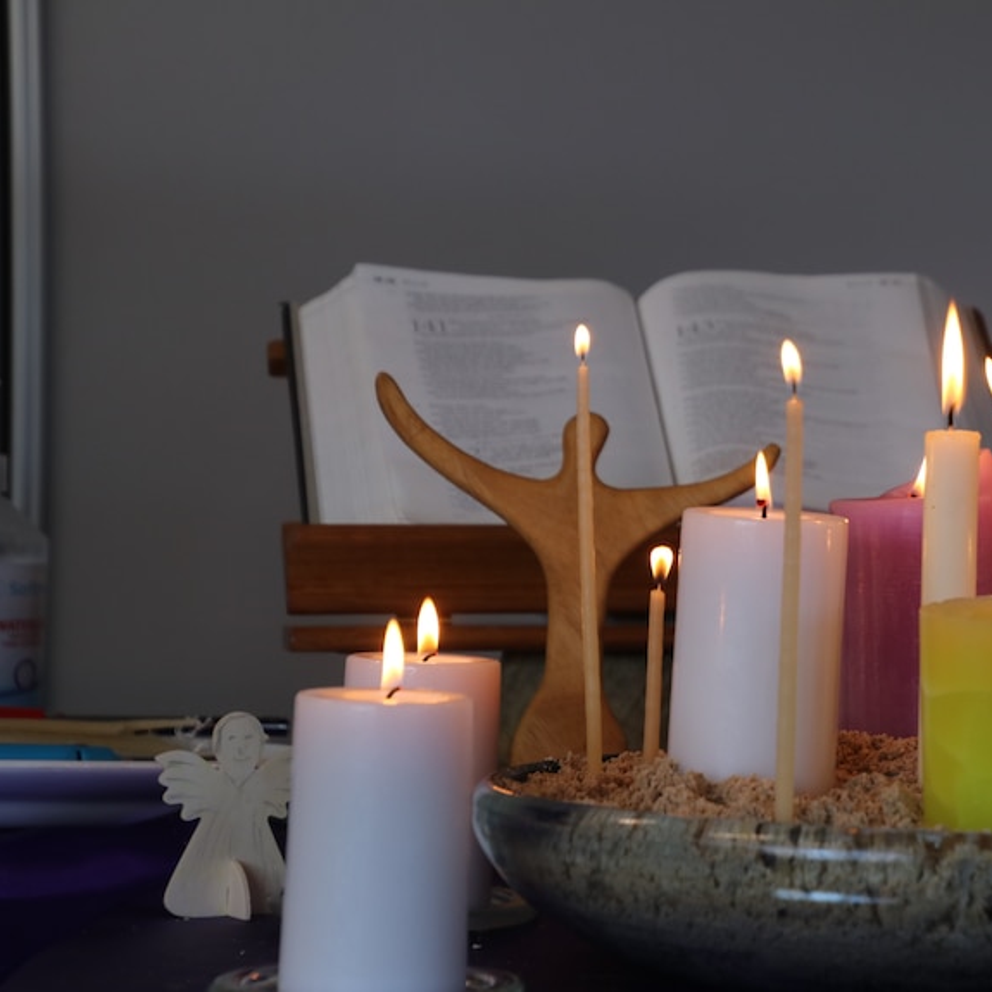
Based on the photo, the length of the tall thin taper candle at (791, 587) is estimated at 14.6 cm.
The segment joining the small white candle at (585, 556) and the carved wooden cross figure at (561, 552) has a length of 14.9 cm.
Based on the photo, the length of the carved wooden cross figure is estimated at 18.6 cm.
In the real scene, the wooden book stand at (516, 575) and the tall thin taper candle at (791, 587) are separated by 49.8 cm, point to point.
